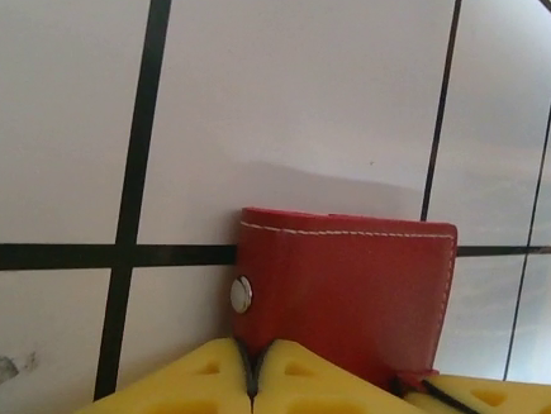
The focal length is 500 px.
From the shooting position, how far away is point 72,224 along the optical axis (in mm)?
75

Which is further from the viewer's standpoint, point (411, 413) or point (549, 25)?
point (549, 25)

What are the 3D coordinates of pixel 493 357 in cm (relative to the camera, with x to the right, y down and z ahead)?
(9.1, 6.3, 21.7)

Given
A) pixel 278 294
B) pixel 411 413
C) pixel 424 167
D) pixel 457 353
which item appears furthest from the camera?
pixel 457 353

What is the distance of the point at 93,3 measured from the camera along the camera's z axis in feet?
0.23

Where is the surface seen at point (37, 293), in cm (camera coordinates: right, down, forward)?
(-3.5, 1.3, 7.3)

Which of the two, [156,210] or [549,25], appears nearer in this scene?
[156,210]

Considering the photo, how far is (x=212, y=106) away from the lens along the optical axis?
0.09 m

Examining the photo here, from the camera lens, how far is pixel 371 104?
0.414 ft

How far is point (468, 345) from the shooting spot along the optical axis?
7.71 inches

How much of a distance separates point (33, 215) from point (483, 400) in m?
0.10

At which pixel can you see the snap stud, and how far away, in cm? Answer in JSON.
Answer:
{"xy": [241, 294], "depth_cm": 9.5}

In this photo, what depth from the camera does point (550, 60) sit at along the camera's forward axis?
0.699 ft

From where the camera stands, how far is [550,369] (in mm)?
287

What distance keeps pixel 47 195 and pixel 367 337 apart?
0.08 meters

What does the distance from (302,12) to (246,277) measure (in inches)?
2.19

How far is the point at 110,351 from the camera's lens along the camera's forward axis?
0.274ft
